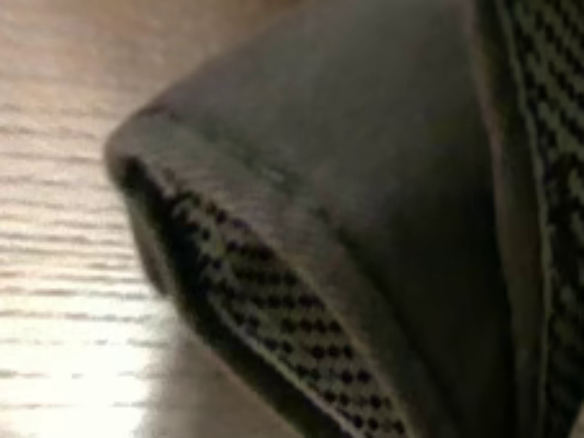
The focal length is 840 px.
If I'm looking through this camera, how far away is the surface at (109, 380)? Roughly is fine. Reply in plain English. The surface at (109, 380) sits 0.19 m from the camera.
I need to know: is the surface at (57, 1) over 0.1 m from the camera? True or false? True.
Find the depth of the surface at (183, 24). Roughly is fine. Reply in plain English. From the lens, the surface at (183, 24) is about 0.17 m away.
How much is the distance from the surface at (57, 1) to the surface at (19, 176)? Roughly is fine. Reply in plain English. The surface at (19, 176) lies at a distance from the surface at (57, 1) of about 0.03 m.
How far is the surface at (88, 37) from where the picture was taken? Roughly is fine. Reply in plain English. From the lens, the surface at (88, 37) is about 0.17 m away.
